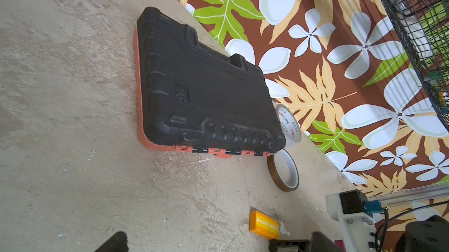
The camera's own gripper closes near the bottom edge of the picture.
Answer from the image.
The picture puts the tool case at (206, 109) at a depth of 9.7 inches.
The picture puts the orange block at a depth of 11.7 inches.
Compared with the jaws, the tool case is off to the left.
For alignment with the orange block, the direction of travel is right.
